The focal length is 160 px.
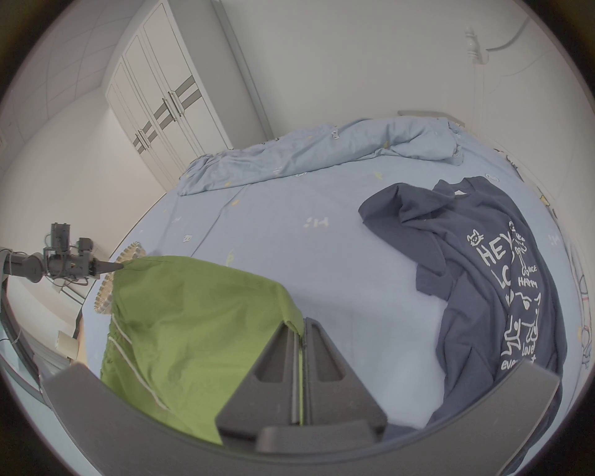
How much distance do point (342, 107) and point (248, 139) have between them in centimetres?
81.0

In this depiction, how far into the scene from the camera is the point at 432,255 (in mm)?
192

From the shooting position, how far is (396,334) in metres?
0.161

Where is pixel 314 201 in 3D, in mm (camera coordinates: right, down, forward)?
(42, -88, 378)

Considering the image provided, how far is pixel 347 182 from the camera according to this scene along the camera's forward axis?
1.310 ft

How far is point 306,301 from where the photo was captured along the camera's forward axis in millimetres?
226

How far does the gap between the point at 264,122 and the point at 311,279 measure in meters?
1.598

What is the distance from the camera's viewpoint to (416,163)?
15.07 inches

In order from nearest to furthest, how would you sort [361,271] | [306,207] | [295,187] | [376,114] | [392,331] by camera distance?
[392,331]
[361,271]
[306,207]
[295,187]
[376,114]

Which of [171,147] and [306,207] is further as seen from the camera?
[171,147]

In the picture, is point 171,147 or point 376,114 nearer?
point 376,114

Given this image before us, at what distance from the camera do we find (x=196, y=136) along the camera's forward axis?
104.7 centimetres

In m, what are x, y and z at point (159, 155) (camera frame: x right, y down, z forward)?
(-1.501, -0.911, 1.290)

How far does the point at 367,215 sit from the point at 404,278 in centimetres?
12.0

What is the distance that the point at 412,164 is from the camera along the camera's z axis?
383mm

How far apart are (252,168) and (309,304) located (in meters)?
0.547

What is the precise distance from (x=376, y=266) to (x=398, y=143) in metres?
0.459

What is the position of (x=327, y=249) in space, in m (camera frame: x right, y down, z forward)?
(0.052, 0.020, 0.277)

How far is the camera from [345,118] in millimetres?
1086

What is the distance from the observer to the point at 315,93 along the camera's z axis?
0.998 meters

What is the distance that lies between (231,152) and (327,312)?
3.496ft

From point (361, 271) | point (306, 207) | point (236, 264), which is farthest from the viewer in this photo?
point (306, 207)

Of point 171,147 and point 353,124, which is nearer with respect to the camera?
point 353,124
